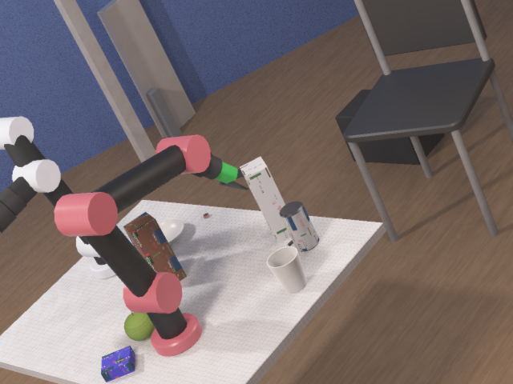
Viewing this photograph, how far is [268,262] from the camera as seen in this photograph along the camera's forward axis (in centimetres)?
302.9

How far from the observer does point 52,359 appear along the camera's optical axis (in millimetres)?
3246

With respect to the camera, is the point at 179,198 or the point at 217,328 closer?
the point at 217,328

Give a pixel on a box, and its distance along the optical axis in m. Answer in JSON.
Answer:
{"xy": [118, 364], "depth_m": 3.042}

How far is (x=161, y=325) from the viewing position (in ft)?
9.88

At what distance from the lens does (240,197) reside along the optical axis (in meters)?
5.03

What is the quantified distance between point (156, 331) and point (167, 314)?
0.349 feet

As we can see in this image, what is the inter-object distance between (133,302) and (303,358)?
111.0cm

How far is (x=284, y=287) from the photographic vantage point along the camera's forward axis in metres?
3.04

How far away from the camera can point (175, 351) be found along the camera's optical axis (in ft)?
9.90

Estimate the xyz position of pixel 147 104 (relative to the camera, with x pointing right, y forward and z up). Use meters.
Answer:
(-0.510, 5.730, 0.412)

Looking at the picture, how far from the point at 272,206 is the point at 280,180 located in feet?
5.90

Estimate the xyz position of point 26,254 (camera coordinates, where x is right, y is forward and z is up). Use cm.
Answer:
(-101.6, 540.1, -27.5)

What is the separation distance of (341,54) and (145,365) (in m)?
3.03

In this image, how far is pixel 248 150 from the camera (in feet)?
17.57

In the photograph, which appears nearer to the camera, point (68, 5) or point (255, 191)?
point (255, 191)

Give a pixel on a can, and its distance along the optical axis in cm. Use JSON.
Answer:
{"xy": [299, 226], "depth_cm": 313.6}

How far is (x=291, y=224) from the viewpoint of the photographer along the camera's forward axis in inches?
123.37

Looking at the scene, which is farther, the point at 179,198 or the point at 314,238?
the point at 179,198
